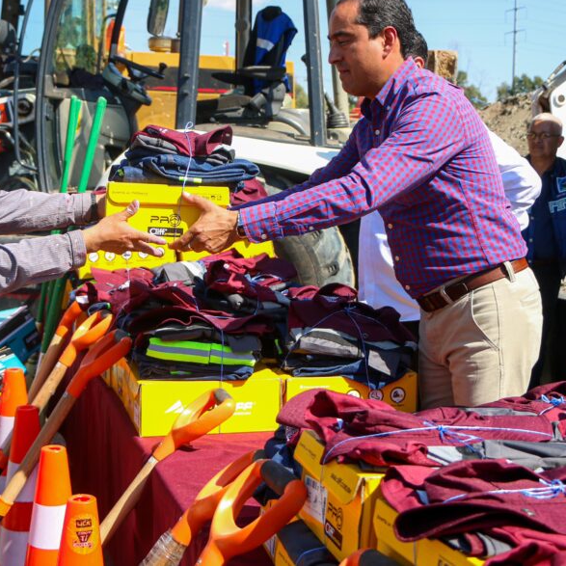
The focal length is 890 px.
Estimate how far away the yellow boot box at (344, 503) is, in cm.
168.5
